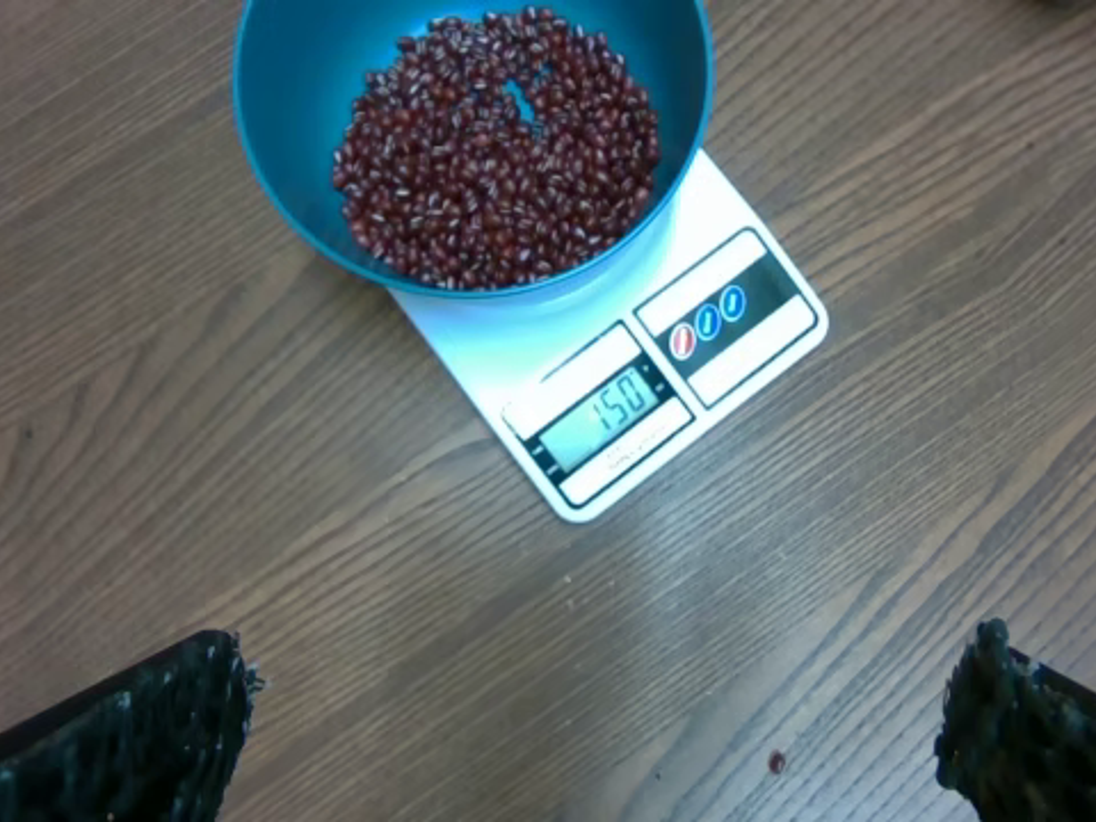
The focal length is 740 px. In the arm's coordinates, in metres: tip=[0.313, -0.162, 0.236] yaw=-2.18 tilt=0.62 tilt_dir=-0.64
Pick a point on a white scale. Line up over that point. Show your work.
White scale: pixel (603, 366)
Going straight down, the gripper lands at: (597, 574)
Error right in the picture: about 0.001 m
Error up in the picture: about 0.091 m
Picture right, in the arm's axes = (cos(yaw), sin(yaw)) = (cos(-2.18), sin(-2.18)) = (-0.572, -0.820)
Picture up, in the arm's axes = (-sin(yaw), cos(yaw)) = (0.820, -0.572)
Move = error right * picture right + error up * picture up = 0.001 * (-0.572, -0.820) + 0.091 * (0.820, -0.572) = (0.074, -0.053) m
New position = tip + move = (0.313, -0.162) + (0.074, -0.053) = (0.387, -0.215) m
Length of the move = sqrt(0.074^2 + (-0.053)^2) = 0.091 m
Lined up before moving (within 0.02 m)? 0.091 >= 0.02, so no
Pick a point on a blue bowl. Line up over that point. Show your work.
Blue bowl: pixel (311, 42)
Going straight down, the gripper lands at: (597, 574)
Error right in the picture: about -0.115 m
Error up in the picture: about 0.206 m
Picture right, in the arm's axes = (cos(yaw), sin(yaw)) = (cos(-2.18), sin(-2.18)) = (-0.572, -0.820)
Picture up, in the arm's axes = (-sin(yaw), cos(yaw)) = (0.820, -0.572)
Move = error right * picture right + error up * picture up = -0.115 * (-0.572, -0.820) + 0.206 * (0.820, -0.572) = (0.235, -0.024) m
New position = tip + move = (0.313, -0.162) + (0.235, -0.024) = (0.548, -0.186) m
Length of the move = sqrt(0.235^2 + (-0.024)^2) = 0.236 m
Lined up before moving (within 0.02 m)? 0.236 >= 0.02, so no
